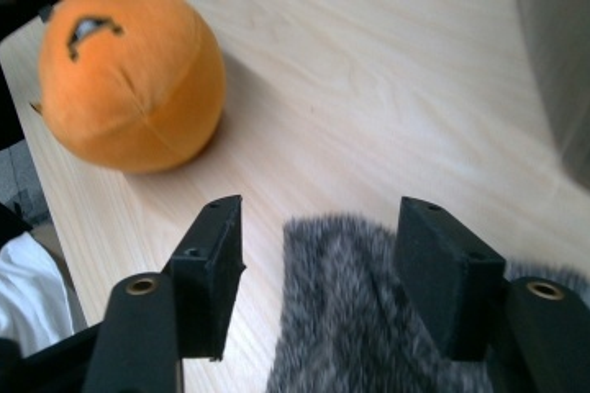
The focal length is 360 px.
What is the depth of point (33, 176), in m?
1.51
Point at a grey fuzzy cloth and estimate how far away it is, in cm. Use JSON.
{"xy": [376, 325], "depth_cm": 14.5}
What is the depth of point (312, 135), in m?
0.24
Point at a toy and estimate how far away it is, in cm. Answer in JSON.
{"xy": [131, 67], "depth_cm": 18.8}
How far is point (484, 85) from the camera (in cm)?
22.3
